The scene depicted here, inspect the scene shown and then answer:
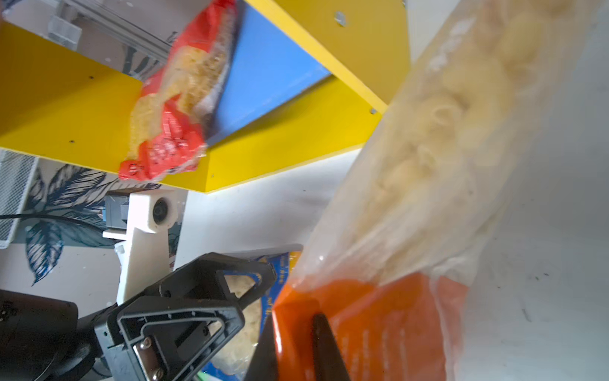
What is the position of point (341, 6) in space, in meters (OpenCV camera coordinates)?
(0.029, -0.136, 0.197)

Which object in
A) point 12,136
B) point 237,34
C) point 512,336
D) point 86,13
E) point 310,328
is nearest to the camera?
point 310,328

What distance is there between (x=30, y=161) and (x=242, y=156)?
1.489 feet

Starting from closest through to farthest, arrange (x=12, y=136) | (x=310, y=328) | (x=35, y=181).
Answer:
(x=310, y=328), (x=12, y=136), (x=35, y=181)

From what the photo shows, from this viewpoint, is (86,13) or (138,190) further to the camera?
(86,13)

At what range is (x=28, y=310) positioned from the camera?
18.4 centimetres

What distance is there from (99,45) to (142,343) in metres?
0.79

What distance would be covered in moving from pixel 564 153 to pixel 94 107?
677 millimetres

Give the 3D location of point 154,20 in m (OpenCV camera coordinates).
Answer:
(-0.400, -0.424, 0.645)

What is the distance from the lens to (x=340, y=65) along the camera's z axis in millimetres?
188

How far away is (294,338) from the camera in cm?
7.9

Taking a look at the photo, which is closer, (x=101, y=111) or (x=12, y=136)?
(x=12, y=136)

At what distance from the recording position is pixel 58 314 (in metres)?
0.20

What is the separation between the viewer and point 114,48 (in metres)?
0.66

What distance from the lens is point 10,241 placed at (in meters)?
0.49

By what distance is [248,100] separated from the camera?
261 mm

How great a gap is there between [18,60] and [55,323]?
46.8 centimetres

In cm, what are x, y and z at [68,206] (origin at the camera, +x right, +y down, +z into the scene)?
(-57.1, 3.6, 58.8)

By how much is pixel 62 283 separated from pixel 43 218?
148 mm

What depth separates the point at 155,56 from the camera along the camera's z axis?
0.73m

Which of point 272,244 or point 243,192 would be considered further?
point 243,192

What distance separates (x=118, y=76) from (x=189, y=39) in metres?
0.34

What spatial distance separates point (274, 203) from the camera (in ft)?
1.40
